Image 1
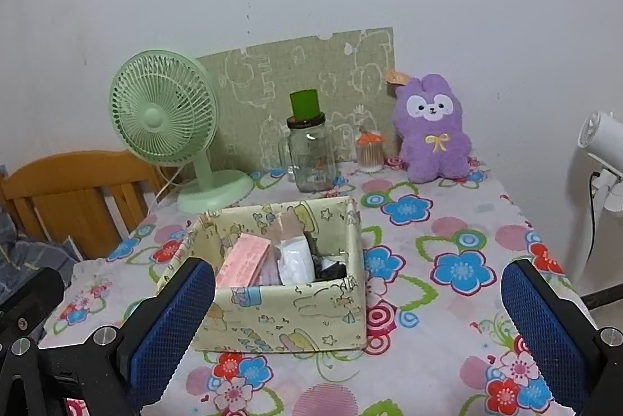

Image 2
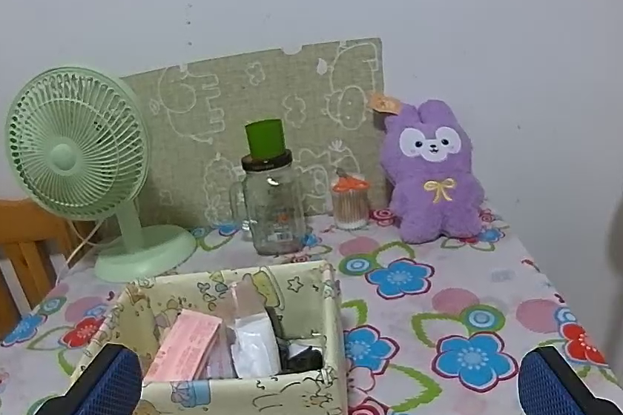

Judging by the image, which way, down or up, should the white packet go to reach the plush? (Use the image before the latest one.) up
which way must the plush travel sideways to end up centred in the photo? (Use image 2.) left
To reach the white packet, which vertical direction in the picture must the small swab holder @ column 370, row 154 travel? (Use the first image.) down
